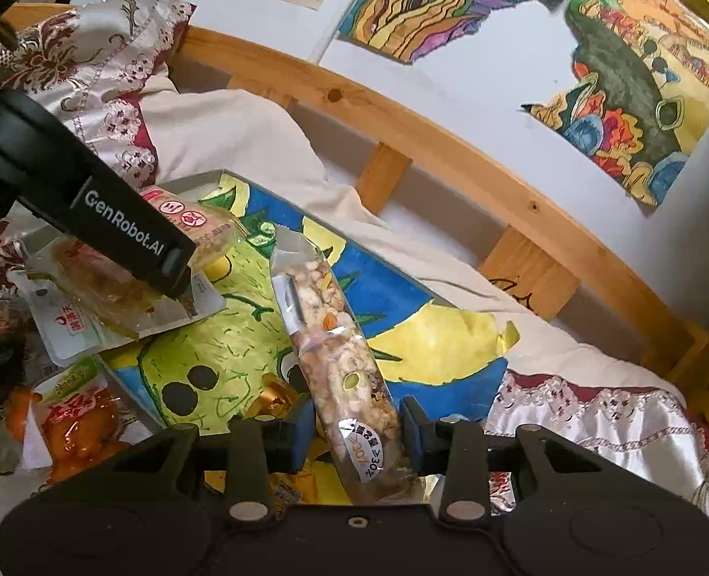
The distance between the lens and the spot at 58,380 is 138 millimetres.
The spot at 163,320 sits deeper in the scene than the orange packet at 76,419, by 88 millimetres.
Along the camera's viewing axis, the gold-wrapped sweet at 274,399 is 225 millimetres out.
Given the spot at 263,359 and the spot at 514,130, the farther one from the lens is the spot at 514,130.
Measured point to point, the gold-wrapped sweet at 274,399 and the orange packet at 76,419 are 125 millimetres apart.
Between the spot at 208,208 and the spot at 372,32, the more distant from the lens is the spot at 372,32.
